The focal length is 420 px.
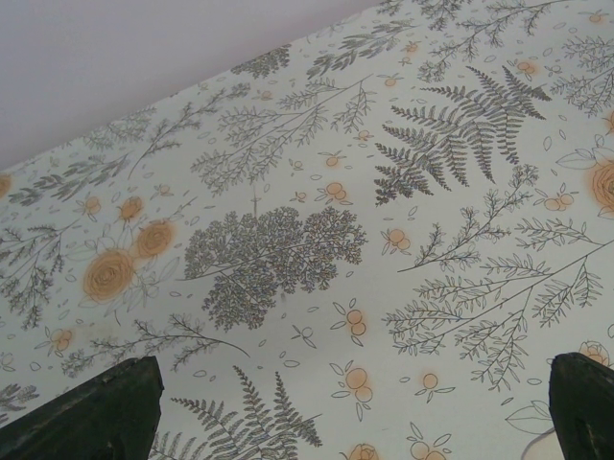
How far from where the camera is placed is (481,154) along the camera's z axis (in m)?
0.288

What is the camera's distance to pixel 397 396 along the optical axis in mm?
233

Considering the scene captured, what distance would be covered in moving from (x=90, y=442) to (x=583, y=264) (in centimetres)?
26.4

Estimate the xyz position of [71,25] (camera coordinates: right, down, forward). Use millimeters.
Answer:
(-176, -154, 326)

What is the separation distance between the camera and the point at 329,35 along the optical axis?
1.239 ft

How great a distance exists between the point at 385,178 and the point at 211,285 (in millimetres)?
144

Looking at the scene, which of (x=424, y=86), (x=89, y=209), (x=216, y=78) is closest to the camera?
(x=424, y=86)

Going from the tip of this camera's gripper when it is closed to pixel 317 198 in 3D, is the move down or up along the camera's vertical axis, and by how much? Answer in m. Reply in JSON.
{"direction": "up", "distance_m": 0.057}

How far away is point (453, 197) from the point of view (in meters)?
0.279

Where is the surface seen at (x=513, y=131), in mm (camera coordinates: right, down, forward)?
(151, -72, 290)

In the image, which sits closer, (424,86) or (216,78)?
(424,86)

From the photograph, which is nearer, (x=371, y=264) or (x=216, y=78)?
(x=371, y=264)

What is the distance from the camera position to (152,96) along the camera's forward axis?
401mm

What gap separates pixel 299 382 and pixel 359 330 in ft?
0.156

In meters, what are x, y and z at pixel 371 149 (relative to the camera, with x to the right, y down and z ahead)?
(0.050, -0.061, 0.312)

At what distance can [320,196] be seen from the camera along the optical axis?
305 millimetres

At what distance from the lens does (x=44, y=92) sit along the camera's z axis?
0.364 metres

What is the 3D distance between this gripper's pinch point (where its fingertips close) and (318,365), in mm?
165

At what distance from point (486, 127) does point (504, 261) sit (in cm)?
10.6

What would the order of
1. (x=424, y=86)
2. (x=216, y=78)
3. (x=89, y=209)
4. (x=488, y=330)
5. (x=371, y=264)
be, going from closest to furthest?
(x=488, y=330) → (x=371, y=264) → (x=424, y=86) → (x=89, y=209) → (x=216, y=78)

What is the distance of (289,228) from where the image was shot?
0.299 m

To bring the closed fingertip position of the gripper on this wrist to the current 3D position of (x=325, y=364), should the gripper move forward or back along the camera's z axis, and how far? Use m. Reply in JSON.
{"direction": "forward", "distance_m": 0.157}

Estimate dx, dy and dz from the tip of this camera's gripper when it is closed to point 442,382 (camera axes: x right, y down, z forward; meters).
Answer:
(0.067, 0.053, 0.136)

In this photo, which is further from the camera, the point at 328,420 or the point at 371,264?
the point at 371,264

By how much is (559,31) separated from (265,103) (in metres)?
0.252

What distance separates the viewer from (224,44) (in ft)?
1.249

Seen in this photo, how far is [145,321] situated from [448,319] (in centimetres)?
20.2
